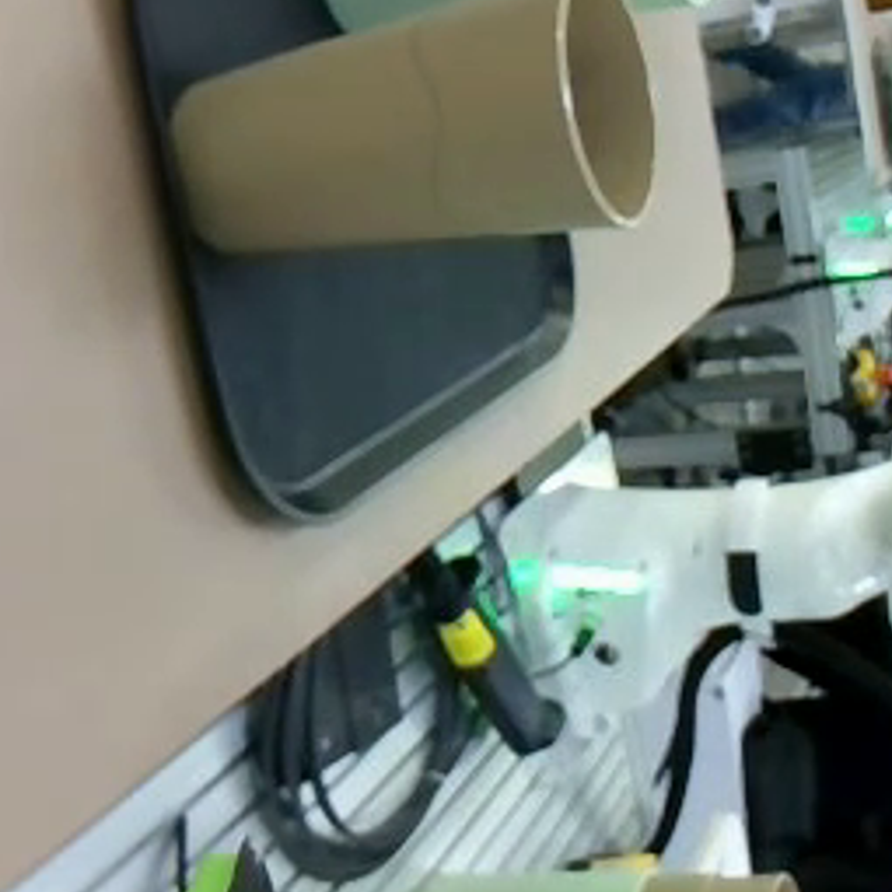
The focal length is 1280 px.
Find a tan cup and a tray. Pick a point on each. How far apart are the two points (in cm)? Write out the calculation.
Tan cup: pixel (494, 113), depth ~ 37.4 cm
Tray: pixel (337, 358), depth ~ 52.8 cm
Difference in the image plane ~ 10.2 cm
Depth difference = 52.8 - 37.4 = 15.4 cm
Total distance = sqrt(difference in the image plane**2 + depth difference**2) = sqrt(10.2**2 + 15.4**2) = 18.5 cm
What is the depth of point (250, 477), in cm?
44.9
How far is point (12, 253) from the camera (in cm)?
36.7
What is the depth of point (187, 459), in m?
0.437
